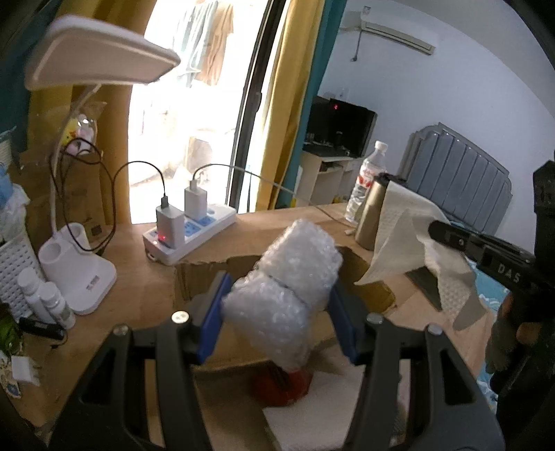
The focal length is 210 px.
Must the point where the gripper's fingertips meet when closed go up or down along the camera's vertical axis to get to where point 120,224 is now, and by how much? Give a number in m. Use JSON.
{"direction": "up", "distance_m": 0.034}

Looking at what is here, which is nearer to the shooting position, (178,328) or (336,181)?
(178,328)

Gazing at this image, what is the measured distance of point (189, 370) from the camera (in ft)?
0.184

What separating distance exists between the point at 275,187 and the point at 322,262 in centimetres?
104.4

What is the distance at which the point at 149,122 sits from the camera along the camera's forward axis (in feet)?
4.299

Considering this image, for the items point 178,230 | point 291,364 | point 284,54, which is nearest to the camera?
point 291,364

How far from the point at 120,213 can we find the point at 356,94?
2153 millimetres

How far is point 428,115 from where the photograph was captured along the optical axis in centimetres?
149.2

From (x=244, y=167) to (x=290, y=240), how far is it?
1.250 metres

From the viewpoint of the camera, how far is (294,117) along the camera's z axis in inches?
38.03

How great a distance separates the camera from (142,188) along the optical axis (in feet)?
5.412

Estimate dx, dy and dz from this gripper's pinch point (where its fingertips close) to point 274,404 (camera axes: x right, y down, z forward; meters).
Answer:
(-0.001, 0.142, 0.023)

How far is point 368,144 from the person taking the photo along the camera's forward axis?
6.195 ft

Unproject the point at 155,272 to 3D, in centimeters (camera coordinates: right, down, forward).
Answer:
(-18.2, 7.3, 28.1)

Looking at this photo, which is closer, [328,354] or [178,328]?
[178,328]

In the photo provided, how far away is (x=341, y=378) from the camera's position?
18.5cm

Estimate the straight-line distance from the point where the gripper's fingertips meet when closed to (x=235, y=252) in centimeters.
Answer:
24.8

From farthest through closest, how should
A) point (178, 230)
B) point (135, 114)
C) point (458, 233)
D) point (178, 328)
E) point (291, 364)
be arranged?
point (135, 114)
point (178, 230)
point (458, 233)
point (291, 364)
point (178, 328)

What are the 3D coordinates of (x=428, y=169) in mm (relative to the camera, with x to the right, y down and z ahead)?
(1549, -550, 1693)

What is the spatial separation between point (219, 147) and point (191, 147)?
0.249 metres

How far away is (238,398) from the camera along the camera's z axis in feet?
0.541

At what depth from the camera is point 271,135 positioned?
0.919 meters

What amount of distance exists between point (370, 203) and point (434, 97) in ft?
6.801

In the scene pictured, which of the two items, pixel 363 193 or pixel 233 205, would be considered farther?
pixel 233 205

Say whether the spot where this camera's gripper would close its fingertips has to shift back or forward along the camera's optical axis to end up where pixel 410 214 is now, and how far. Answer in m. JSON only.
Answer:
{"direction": "forward", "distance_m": 0.047}

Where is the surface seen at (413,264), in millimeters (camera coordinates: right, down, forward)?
(131, 39, 169)

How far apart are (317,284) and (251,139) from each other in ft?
4.084
